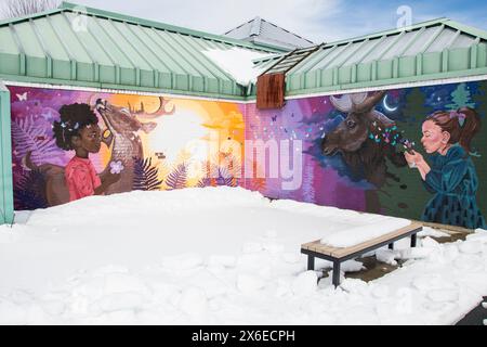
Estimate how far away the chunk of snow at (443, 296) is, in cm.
462.1
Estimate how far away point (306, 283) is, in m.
4.832
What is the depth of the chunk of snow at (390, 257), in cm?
623.8
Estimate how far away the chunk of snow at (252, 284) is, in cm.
487.5
